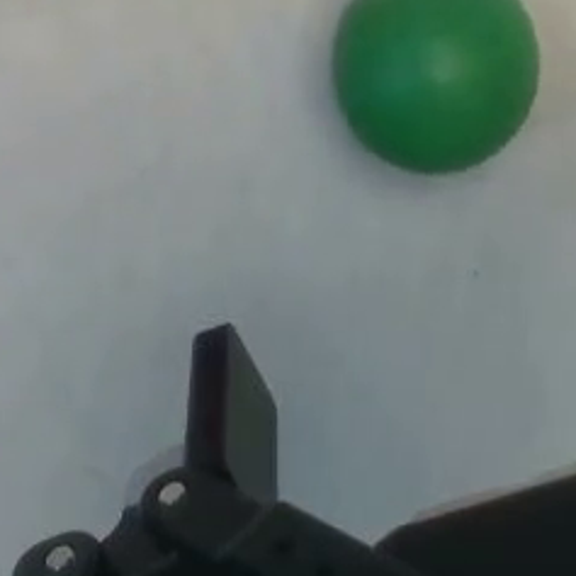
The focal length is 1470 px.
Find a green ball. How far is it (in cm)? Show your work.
Pixel: (436, 64)
Endpoints: (334, 63), (538, 63)
Size in the image = 538 - 334 = 204 px
True size: about 4.2 cm
Distance = focal length * true size / size in the image = 1470 * 4.2 / 204 = 30.3 cm
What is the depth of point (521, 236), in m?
0.362
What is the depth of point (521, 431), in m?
0.398
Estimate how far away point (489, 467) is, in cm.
40.6
